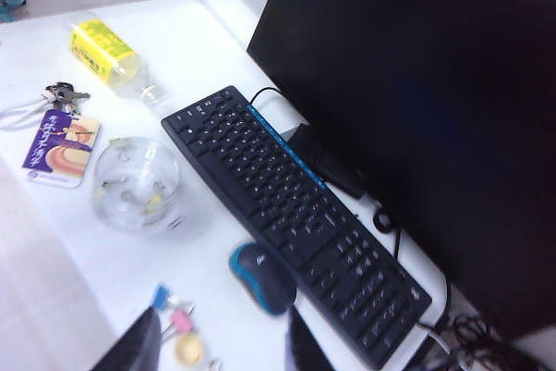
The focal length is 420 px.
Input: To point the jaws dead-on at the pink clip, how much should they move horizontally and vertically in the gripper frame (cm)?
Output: left: 9.0 and down: 32.7
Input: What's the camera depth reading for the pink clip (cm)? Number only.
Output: 46.9
